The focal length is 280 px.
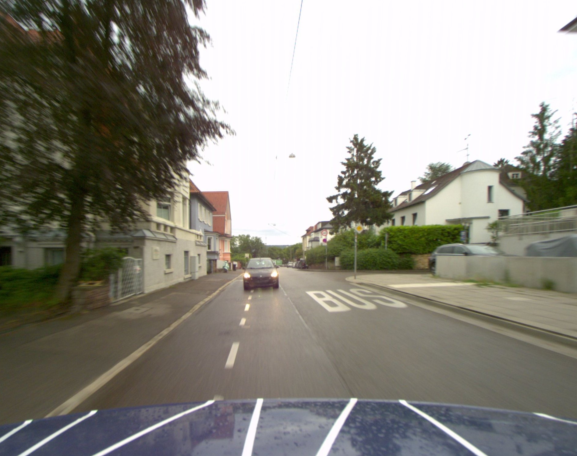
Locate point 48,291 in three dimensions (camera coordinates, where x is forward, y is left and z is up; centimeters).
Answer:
(677, 658, -170)

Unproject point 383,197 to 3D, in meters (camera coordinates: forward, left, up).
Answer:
(30.52, -9.56, 2.99)

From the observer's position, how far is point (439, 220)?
29488mm

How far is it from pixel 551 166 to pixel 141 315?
1825 inches

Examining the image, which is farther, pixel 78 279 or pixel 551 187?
pixel 551 187

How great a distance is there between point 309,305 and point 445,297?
4.20 meters

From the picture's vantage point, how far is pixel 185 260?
15243mm

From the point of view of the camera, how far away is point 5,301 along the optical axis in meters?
5.94

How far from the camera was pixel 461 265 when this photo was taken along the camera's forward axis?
12712mm

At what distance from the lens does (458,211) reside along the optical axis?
29.7m

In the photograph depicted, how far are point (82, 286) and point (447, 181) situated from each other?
3343cm

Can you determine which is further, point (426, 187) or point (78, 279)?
point (426, 187)

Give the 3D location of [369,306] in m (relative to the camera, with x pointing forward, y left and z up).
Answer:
(8.67, -2.46, -2.45)

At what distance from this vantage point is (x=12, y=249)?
359 inches

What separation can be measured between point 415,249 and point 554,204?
24.7 metres

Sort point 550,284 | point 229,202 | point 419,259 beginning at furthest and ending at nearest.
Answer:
point 229,202 → point 419,259 → point 550,284

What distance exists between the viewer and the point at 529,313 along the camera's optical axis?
6.61 meters

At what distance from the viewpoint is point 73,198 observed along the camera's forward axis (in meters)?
5.58

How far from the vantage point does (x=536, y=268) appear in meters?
9.46

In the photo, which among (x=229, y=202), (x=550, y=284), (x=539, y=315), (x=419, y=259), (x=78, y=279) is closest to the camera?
(x=539, y=315)

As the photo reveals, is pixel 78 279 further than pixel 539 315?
Yes

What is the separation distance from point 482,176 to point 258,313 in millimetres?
28465

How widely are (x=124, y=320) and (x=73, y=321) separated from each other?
1055 millimetres
